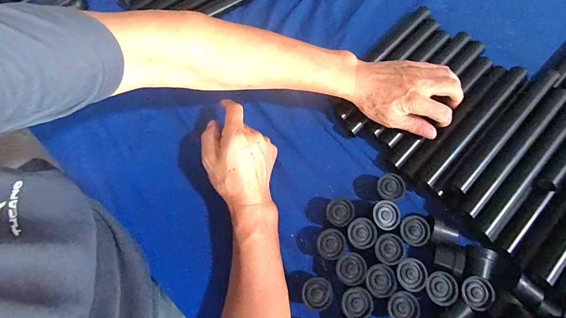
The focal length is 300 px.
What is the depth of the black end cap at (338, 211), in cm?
39.8
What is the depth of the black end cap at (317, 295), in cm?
36.4
